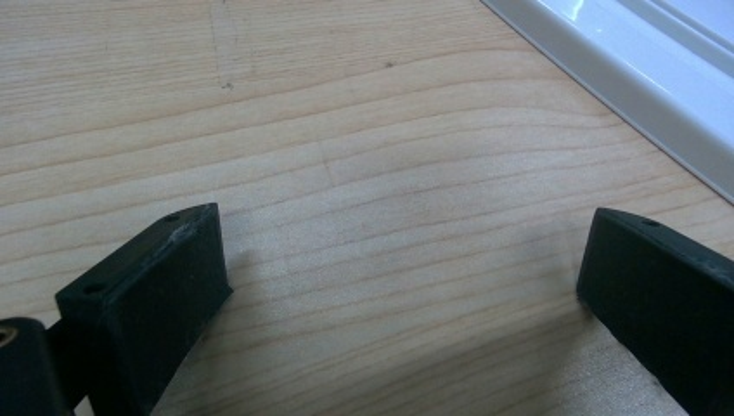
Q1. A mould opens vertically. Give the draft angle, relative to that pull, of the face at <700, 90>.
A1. 82 deg

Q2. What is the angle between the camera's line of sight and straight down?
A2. 25 deg

